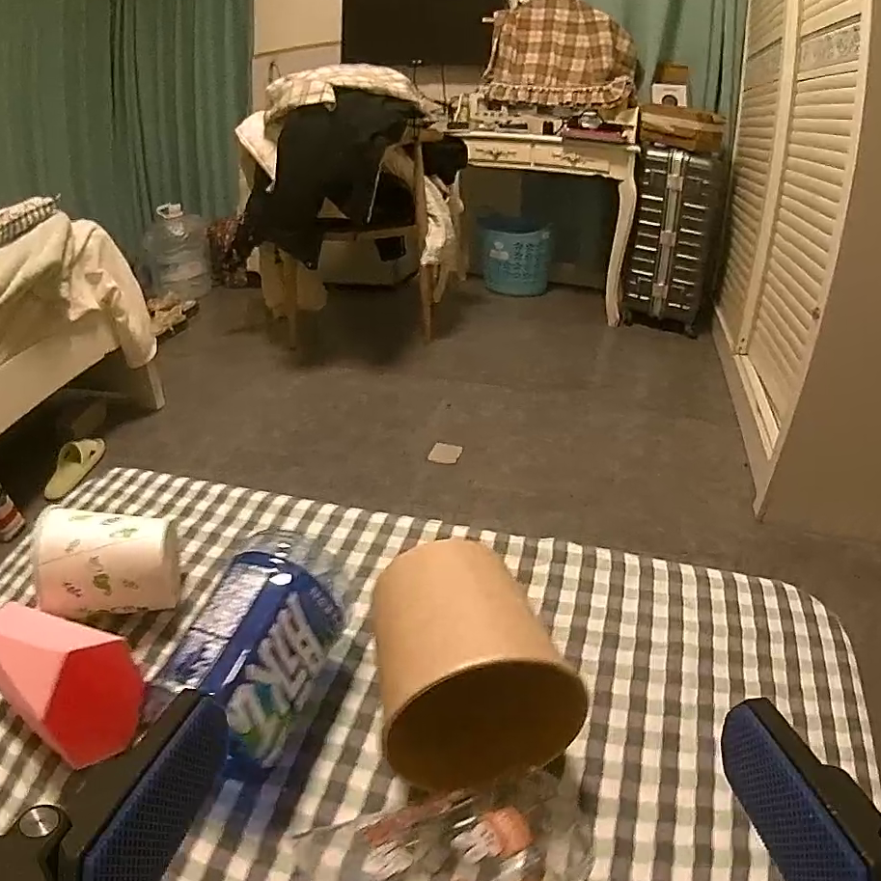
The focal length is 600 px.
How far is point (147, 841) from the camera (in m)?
0.070
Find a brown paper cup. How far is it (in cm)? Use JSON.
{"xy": [480, 698], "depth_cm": 27.1}
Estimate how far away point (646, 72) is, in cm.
180.1
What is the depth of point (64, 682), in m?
0.208
